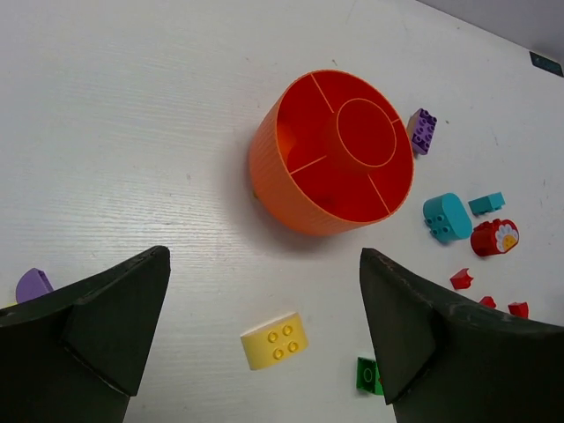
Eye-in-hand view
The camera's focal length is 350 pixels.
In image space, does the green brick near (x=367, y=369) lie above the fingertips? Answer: no
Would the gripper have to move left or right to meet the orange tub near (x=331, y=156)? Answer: right
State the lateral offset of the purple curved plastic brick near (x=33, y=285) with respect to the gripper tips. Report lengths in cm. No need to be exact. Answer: left: 18
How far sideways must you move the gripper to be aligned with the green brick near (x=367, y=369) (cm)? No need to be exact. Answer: right: 10
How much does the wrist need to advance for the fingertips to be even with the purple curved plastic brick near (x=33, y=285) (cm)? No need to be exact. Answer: 4
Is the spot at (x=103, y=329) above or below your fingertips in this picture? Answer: below
